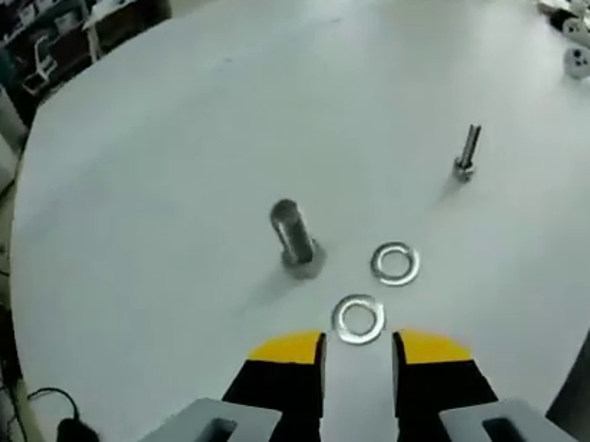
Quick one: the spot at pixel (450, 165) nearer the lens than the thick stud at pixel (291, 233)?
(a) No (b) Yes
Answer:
a
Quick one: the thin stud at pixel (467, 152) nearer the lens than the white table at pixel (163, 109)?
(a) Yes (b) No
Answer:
a
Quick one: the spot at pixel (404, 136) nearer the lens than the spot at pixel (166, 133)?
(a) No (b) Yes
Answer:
b
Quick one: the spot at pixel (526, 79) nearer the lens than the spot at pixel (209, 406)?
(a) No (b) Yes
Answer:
a
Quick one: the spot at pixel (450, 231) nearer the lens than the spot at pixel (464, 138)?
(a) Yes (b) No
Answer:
a
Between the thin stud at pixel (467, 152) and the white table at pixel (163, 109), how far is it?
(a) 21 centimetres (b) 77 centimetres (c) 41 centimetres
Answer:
c
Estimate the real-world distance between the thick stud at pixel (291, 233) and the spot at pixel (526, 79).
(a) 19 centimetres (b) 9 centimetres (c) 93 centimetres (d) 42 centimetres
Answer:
d
